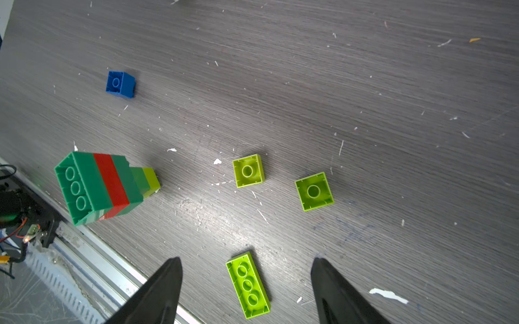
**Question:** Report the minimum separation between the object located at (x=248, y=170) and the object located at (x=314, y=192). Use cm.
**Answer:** 3.6

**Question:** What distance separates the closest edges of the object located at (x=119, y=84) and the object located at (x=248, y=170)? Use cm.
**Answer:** 20.2

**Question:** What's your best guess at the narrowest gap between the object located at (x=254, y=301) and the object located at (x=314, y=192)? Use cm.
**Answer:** 8.5

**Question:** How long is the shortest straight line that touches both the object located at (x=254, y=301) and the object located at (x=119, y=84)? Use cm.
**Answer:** 27.0

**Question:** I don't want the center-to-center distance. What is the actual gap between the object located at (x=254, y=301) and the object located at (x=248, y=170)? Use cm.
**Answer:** 7.5

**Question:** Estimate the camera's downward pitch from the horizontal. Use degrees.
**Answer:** 76

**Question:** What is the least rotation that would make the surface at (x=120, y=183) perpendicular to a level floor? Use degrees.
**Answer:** 8

